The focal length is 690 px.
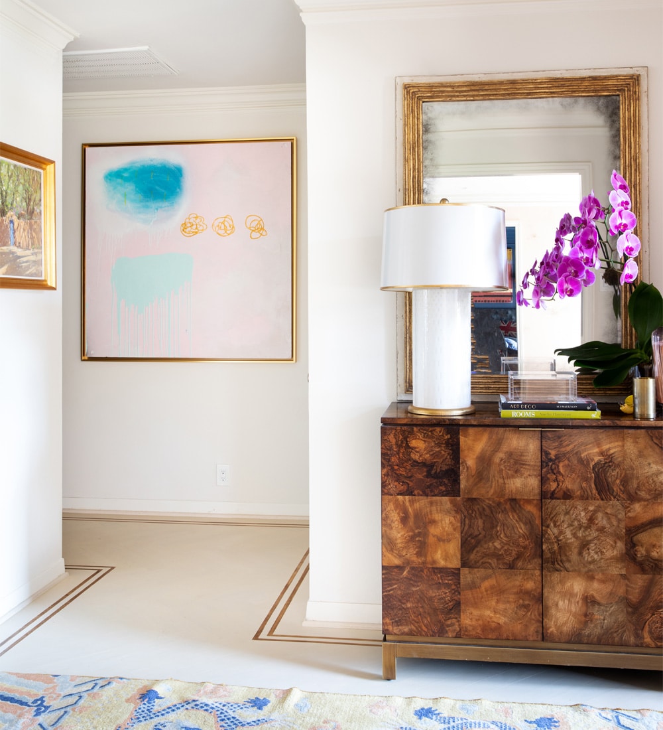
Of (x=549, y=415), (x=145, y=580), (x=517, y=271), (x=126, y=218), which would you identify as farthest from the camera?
(x=126, y=218)

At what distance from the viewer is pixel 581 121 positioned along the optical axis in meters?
2.46

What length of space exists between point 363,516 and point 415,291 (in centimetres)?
89

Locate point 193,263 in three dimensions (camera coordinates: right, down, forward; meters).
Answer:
(-0.80, -0.58, 3.99)

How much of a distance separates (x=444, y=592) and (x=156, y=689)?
923mm

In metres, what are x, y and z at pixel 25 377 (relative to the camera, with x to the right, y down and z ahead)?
(-1.27, 0.05, 2.87)

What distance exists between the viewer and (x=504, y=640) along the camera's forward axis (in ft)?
7.01

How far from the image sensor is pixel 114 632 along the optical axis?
8.35 feet

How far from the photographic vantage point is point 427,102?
8.28 ft

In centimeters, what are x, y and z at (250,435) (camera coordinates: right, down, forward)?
(-47, 42, 407)

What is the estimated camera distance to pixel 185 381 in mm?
4078

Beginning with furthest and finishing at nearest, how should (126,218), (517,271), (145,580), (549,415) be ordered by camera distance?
(126,218)
(145,580)
(517,271)
(549,415)

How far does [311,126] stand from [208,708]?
1.99m

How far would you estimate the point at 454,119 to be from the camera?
99.0 inches

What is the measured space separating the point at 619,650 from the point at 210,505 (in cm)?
255

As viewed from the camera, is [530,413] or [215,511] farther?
[215,511]

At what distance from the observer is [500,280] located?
2.21m

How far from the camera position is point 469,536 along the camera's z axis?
212 cm

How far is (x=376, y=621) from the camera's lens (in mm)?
2596

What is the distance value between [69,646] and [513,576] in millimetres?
1551

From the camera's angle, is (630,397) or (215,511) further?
(215,511)

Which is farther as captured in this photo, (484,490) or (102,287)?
(102,287)

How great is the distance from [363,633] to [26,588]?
1.40 metres
